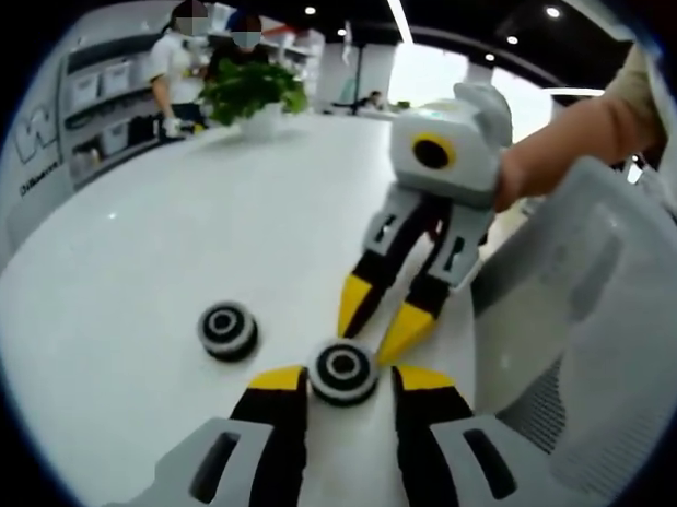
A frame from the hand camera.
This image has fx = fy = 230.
Is it the surface at x=161, y=283 or the surface at x=187, y=351 that's closer to the camera?
Answer:
The surface at x=187, y=351, it seems.
Does the wheel at x=345, y=369 lie farther from the camera than the surface at x=202, y=158? Reply YES or NO.
Answer:
NO.
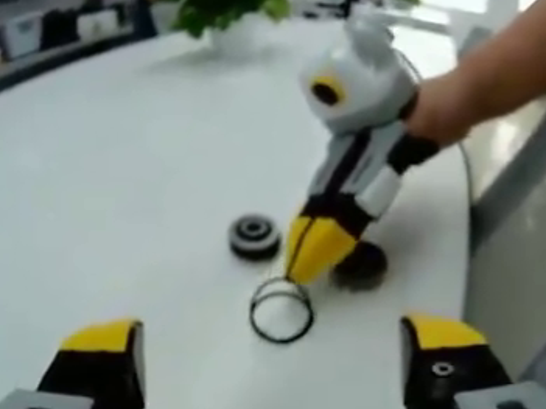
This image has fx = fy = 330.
Is it the surface at x=417, y=196 or the surface at x=433, y=112 that's closer to the camera?
Answer:
The surface at x=433, y=112, it seems.
Does the surface at x=241, y=248 lie farther from the camera than the surface at x=182, y=335? Reply YES or NO.
Answer:
YES.
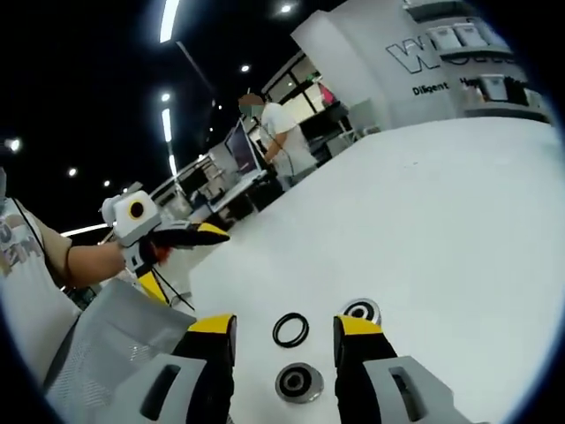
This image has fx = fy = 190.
Is it the surface at x=311, y=195 or the surface at x=287, y=101 that's closer to the camera?
Answer:
The surface at x=311, y=195, it seems.
Does the surface at x=165, y=336 lie farther from the camera than the surface at x=346, y=202? Reply YES or NO.
Answer:
NO.
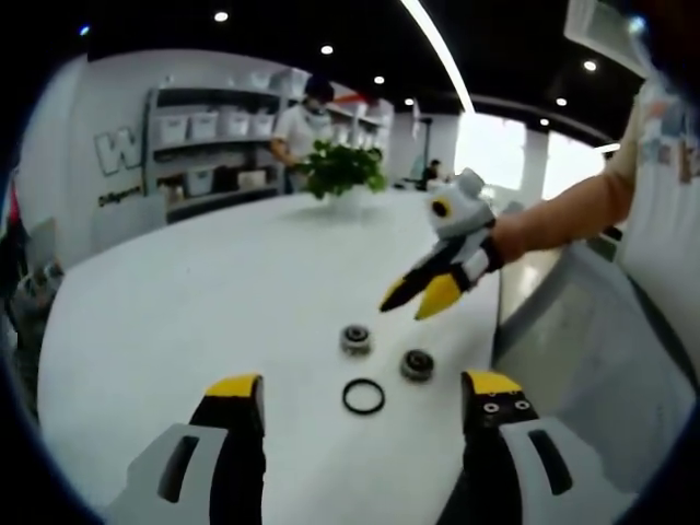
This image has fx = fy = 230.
Is it the surface at x=313, y=426 or the surface at x=417, y=193 that's closer to the camera?
Answer:
The surface at x=313, y=426, it seems.
Does the surface at x=540, y=314 lie farther from the camera than the surface at x=330, y=177? Reply YES or NO.
Answer:
NO.
